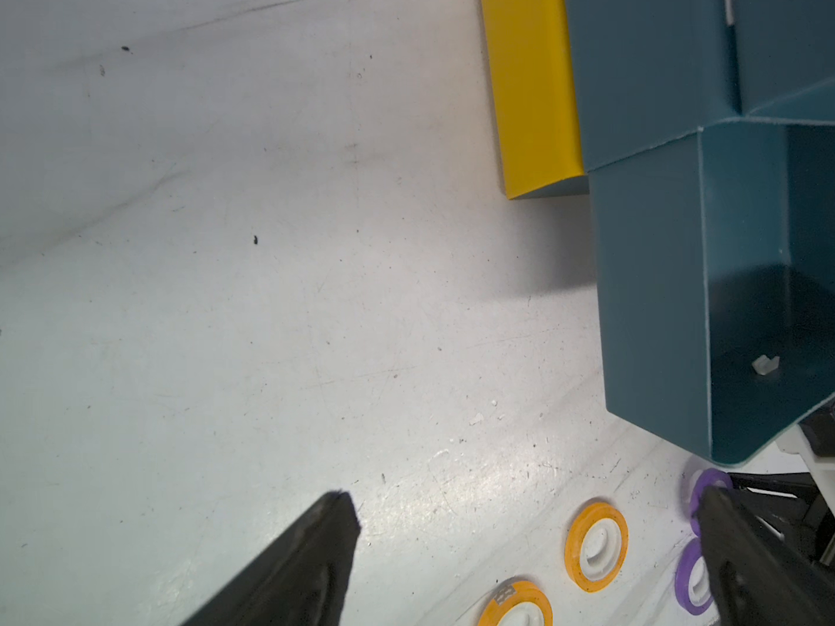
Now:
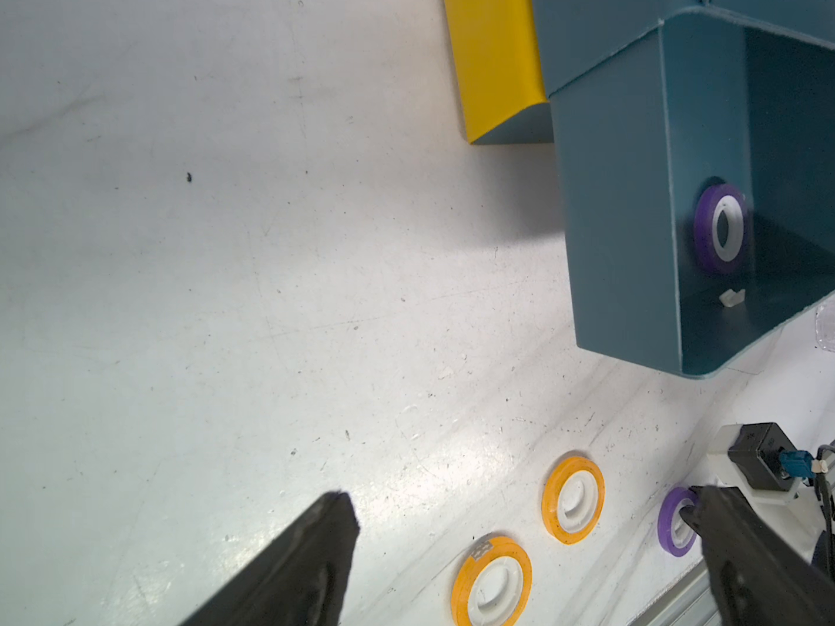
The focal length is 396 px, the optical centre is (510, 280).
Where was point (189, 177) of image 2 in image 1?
[255, 240]
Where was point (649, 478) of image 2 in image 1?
[673, 527]
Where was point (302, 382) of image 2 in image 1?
[344, 427]
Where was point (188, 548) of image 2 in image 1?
hidden
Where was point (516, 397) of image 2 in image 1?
[543, 443]
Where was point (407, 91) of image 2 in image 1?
[451, 150]
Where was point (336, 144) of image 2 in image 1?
[385, 203]
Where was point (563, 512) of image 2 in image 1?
[585, 559]
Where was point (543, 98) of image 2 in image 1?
[582, 172]
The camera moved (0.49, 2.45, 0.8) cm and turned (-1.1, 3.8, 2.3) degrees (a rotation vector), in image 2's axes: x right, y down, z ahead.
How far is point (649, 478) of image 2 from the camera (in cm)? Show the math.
Match in image 1: (673, 527)
Lens distortion: small, but non-square pixels can throw off triangulation
Estimated depth ≈ 35.0 cm
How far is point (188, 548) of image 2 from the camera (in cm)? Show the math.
Match in image 1: hidden, so can't triangulate
Estimated depth ≈ 16.7 cm
